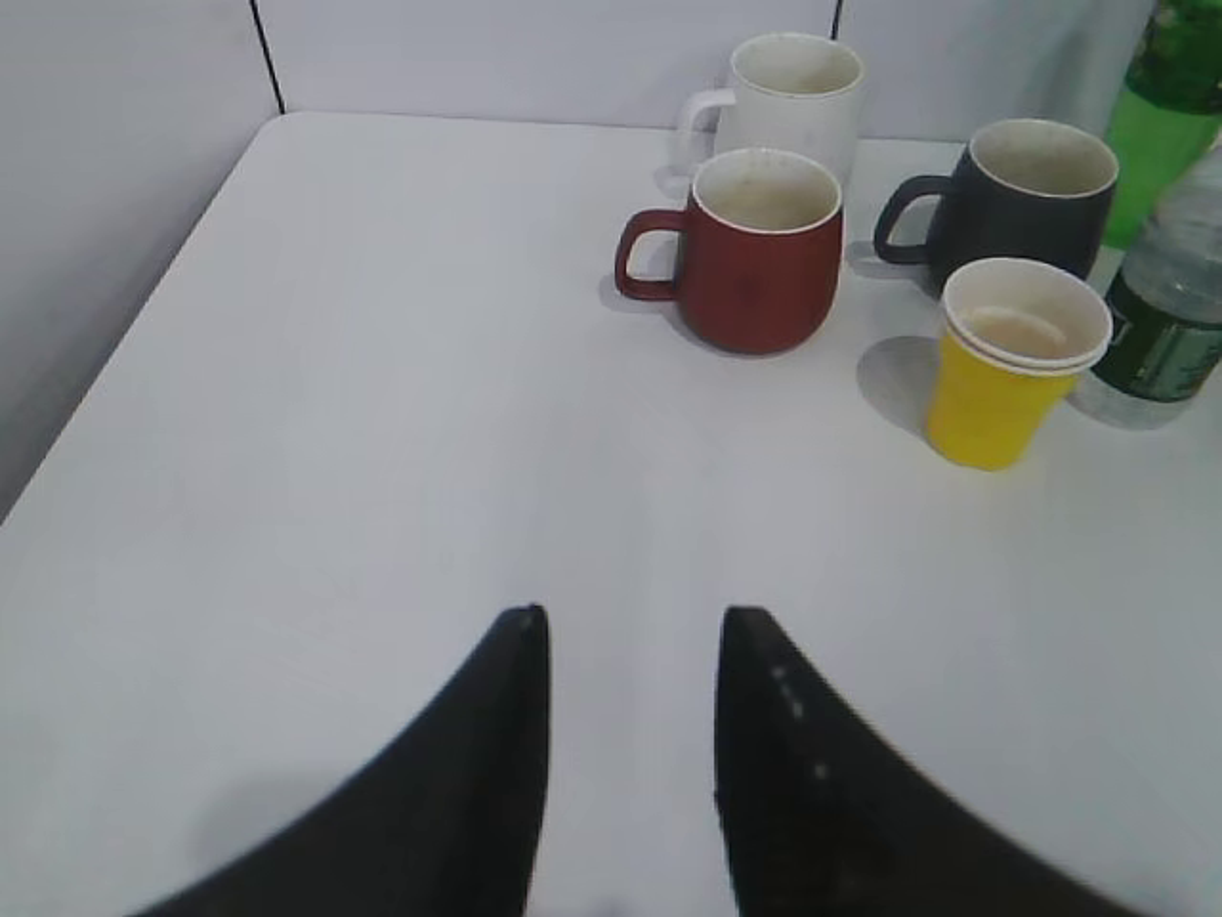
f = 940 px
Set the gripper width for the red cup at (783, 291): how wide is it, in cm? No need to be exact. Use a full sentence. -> For the red cup at (783, 291), the width is 11 centimeters.
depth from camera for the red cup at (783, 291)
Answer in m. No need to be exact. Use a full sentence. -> Measured from the camera, the red cup at (783, 291) is 0.47 meters away.
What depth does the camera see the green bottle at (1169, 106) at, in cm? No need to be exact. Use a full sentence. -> Along the camera's viewing axis, the green bottle at (1169, 106) is 52 centimeters out.
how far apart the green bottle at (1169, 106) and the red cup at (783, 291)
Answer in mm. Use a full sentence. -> Taking depth into account, the green bottle at (1169, 106) and the red cup at (783, 291) are 253 millimeters apart.
